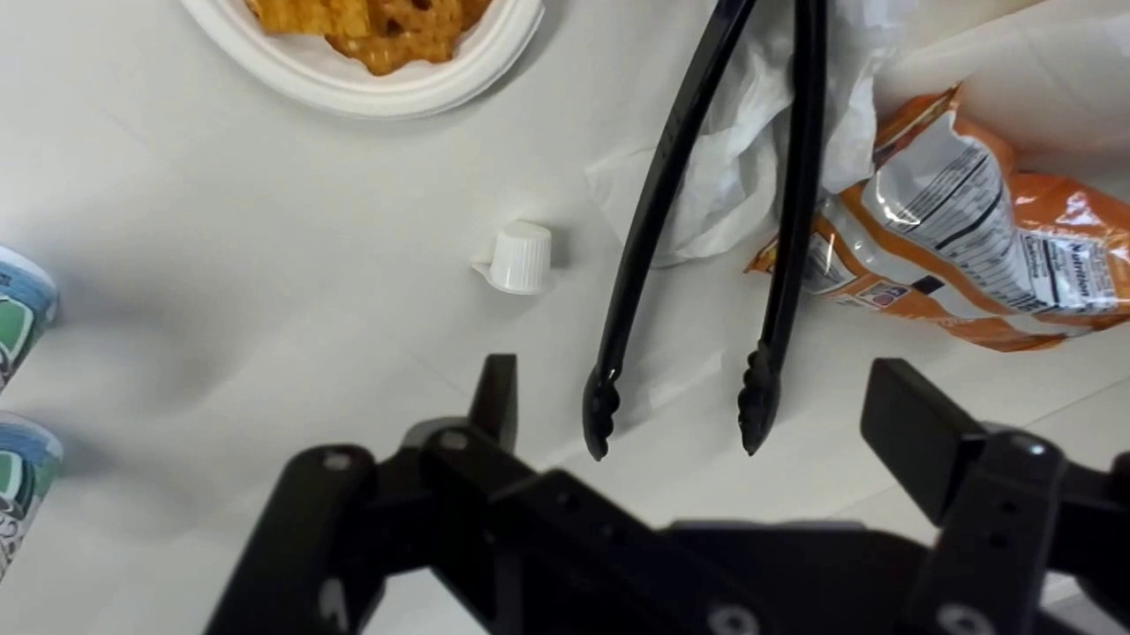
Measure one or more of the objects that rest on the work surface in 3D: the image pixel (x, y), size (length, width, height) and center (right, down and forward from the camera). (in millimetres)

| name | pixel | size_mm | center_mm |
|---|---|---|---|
| white plastic cap | [520, 264] | [36, 26, 33] | [-26, -33, 326] |

